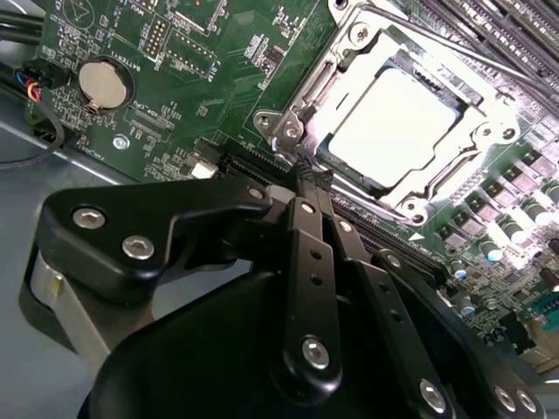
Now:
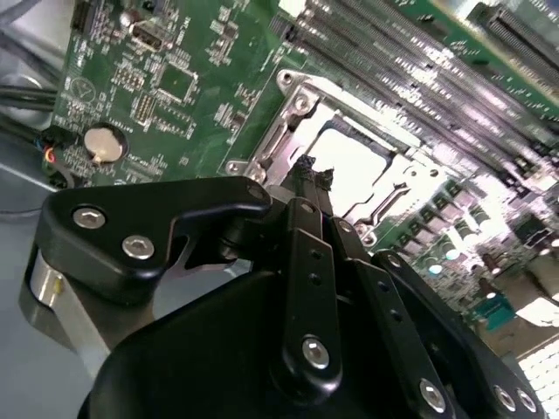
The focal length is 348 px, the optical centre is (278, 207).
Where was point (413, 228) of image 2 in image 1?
[473, 204]
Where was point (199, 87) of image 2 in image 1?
[228, 11]
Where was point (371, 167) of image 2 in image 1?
[436, 122]
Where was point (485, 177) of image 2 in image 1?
out of view
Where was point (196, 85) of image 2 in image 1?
[225, 7]
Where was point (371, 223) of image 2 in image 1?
[425, 196]
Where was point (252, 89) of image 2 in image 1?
[295, 16]
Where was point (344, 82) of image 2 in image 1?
[414, 7]
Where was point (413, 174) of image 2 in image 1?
[486, 133]
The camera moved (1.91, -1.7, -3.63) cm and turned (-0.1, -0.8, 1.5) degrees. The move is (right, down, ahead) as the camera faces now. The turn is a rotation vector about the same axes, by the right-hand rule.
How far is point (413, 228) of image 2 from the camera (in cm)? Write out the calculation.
In image 1: (473, 204)
Lens distortion: small
With the camera's turn undone = (473, 204) rotated by (0.1, 0.8, -1.5) degrees = (479, 198)
Parallax in x = 479 - 413 = 66 px
Pixels from centre = 479 - 278 = 201 px
Depth = (focal length × move right - pixels from centre × move ahead) / parallax = (348 × 1.91 - 201 × (-3.63)) / 66 = (664.68 - (-729.63)) / 66 = 1394.31 / 66 = 21.1 cm
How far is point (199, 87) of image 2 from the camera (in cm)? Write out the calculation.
In image 1: (228, 11)
Lens distortion: small
With the camera's turn undone = (228, 11) rotated by (0.1, 0.8, -1.5) degrees = (228, 12)
Parallax in y = 12 - 87 = -75 px
Pixels from centre = 12 - 207 = -195 px
Depth = (focal length × move down - pixels from centre × move ahead) / parallax = (348 × (-1.7) - (-195) × (-3.63)) / (-75) = (-591.6 - 707.85) / (-75) = -1299.45 / (-75) = 17.3 cm
